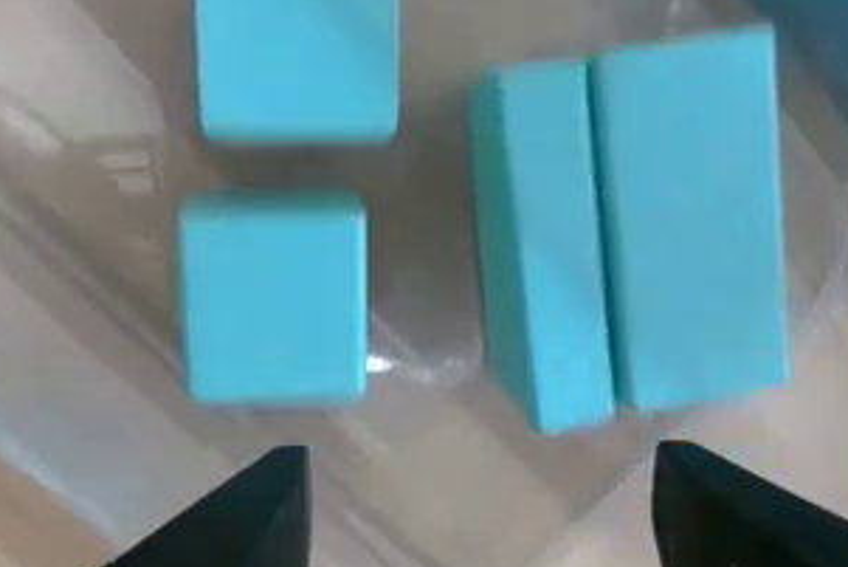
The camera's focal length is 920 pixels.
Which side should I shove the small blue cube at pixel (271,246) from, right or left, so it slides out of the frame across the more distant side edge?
Left
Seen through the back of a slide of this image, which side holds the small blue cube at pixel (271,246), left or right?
Right
